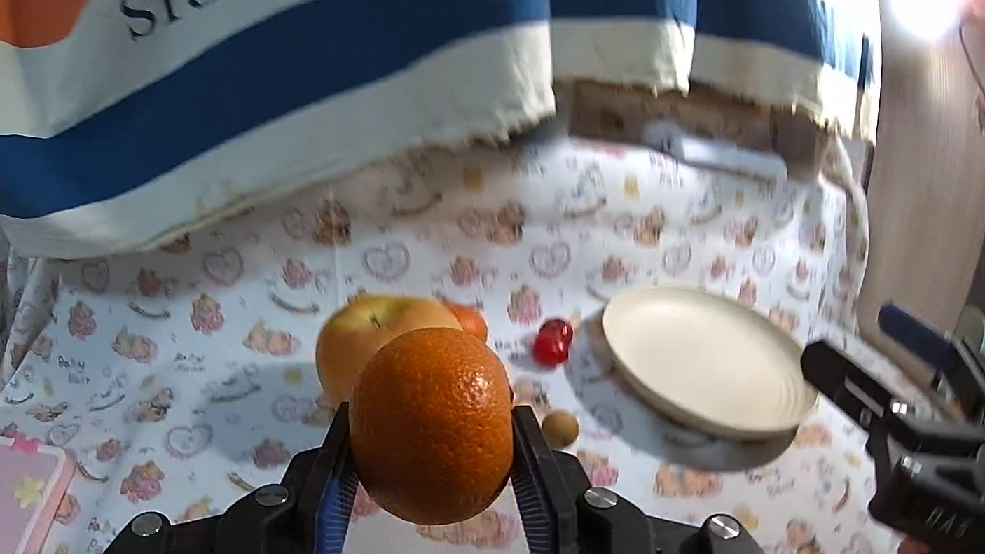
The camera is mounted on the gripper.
Prompt: Looking at the orange at 431,403, how wide is it?
Response: 37 mm

Prompt: How far apart, point to point, are the striped cloth at 135,36 and the orange at 431,403?
Response: 272 mm

Prompt: What is the depth value of the orange at 431,403?
Response: 89 mm

